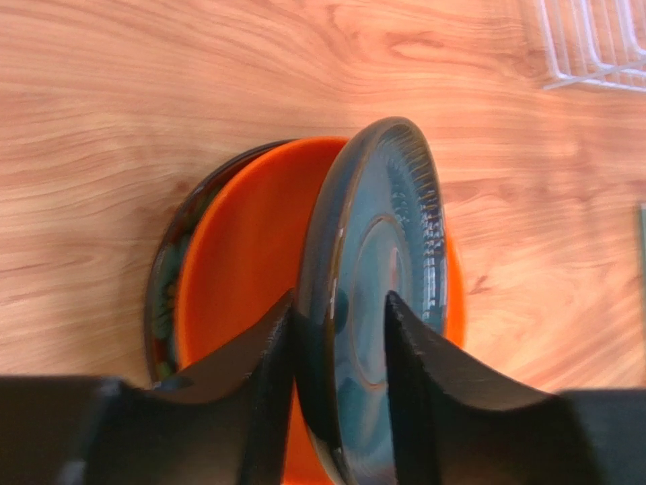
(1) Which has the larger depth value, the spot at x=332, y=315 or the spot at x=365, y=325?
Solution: spot at x=365, y=325
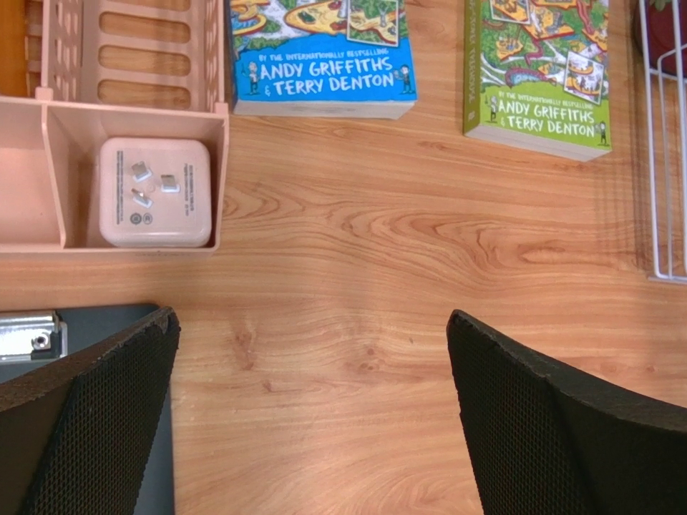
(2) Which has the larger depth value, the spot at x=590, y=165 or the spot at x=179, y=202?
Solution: spot at x=590, y=165
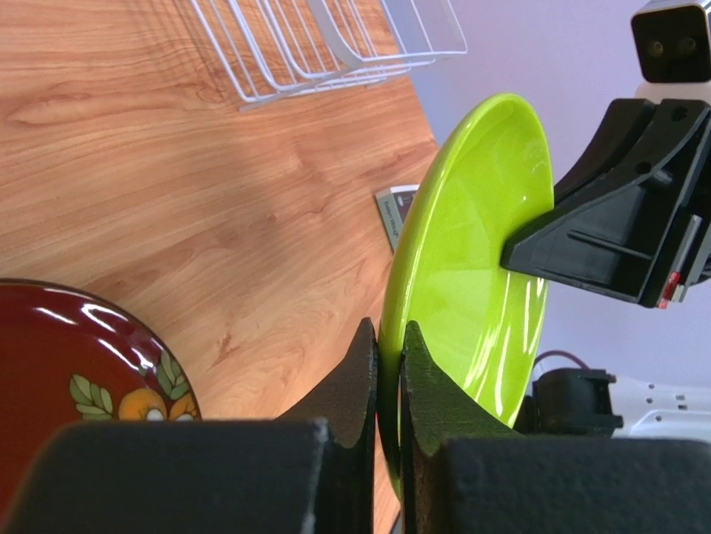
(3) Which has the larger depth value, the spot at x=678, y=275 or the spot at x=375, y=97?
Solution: spot at x=375, y=97
